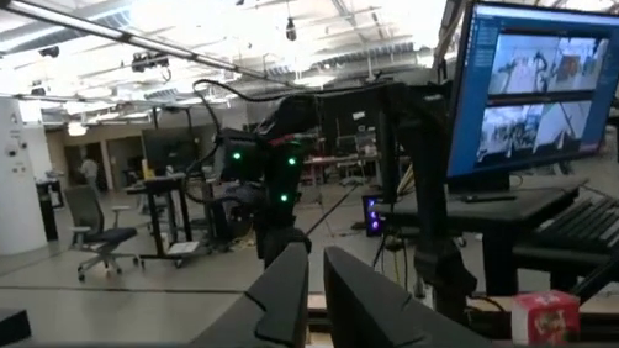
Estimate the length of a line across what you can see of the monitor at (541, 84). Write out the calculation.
True span: about 34.8 cm
Edges: (533, 165), (549, 9)
Span in pixels = sqrt((549 - 533)^2 + (165 - 9)^2) = 157 px
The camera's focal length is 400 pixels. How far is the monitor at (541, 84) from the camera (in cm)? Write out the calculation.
Distance = focal length * true span / span in pixels = 400 * 34.8 / 157 = 88.7 cm
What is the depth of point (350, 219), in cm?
360.1
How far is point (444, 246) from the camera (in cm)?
67.5
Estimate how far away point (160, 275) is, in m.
3.275
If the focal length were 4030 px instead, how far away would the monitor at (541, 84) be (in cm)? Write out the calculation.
Distance = focal length * true span / span in pixels = 4030 * 34.8 / 157 = 893.3 cm
